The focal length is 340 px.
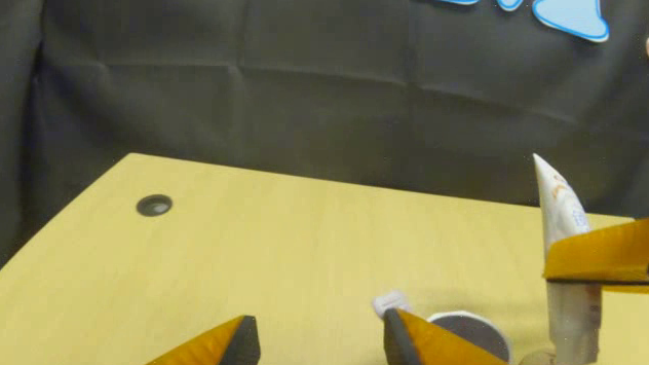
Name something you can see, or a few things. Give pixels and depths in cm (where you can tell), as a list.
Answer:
- toothpaste (575,320)
- desk (228,244): 39.8 cm
- cup (470,331): 21.9 cm
- toothbrush (389,302)

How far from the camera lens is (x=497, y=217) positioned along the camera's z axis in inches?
20.98

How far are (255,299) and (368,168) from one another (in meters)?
0.386

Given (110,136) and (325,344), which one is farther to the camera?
(110,136)

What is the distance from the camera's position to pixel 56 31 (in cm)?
53.0

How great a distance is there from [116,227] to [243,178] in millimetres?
239

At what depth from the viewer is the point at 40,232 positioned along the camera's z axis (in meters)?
0.330

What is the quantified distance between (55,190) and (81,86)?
0.372 m

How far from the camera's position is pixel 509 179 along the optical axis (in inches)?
23.60

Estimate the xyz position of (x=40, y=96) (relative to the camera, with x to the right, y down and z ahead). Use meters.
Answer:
(-0.759, -0.265, 0.605)

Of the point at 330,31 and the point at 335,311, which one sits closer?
the point at 335,311

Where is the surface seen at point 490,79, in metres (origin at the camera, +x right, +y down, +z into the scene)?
(0.313, -0.217, 0.533)

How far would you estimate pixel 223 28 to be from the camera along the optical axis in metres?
0.534

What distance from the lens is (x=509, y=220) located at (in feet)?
1.735

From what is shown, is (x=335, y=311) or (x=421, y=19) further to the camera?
(x=421, y=19)

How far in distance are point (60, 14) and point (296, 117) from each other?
2.280ft

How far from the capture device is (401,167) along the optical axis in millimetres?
623

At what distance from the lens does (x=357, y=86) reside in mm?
565
